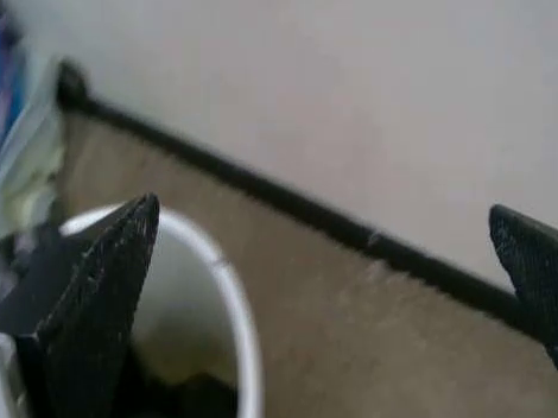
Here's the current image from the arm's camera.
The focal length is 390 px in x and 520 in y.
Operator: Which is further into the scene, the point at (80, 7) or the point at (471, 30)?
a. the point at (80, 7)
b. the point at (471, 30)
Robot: a
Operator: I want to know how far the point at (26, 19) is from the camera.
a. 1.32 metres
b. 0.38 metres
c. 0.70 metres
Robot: c
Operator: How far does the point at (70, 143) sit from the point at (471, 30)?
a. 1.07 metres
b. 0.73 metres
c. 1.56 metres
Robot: b
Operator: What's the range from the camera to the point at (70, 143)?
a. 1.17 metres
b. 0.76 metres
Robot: b
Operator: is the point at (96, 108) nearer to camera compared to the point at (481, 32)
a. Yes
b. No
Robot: b
